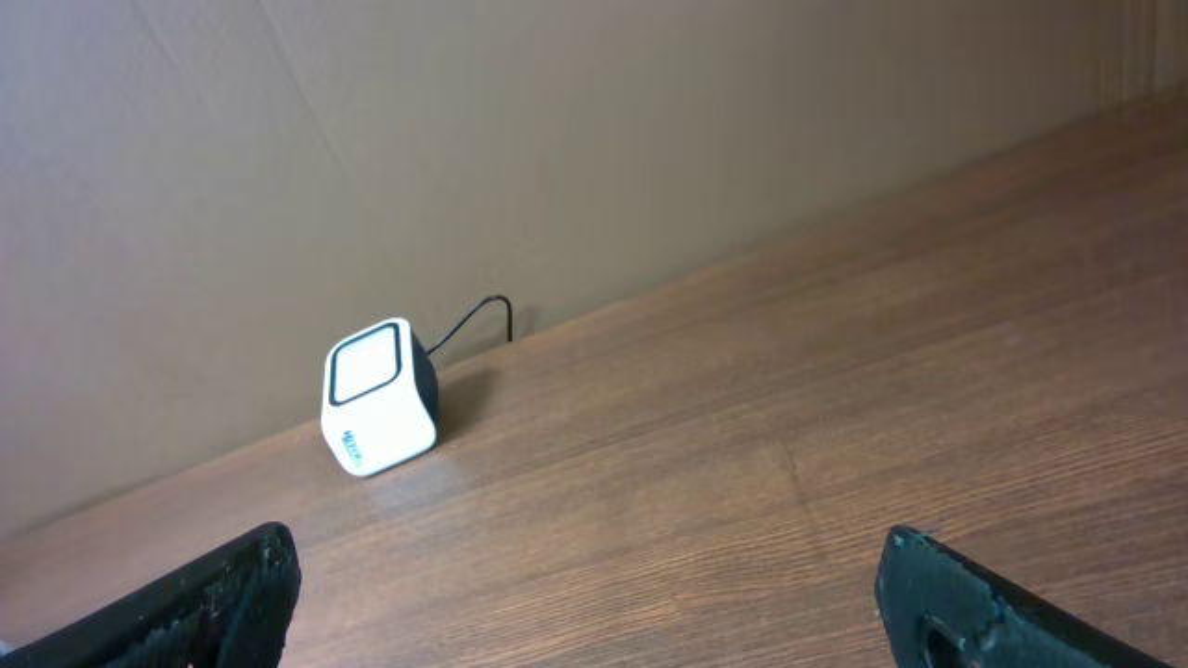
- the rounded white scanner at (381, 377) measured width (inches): 4.0
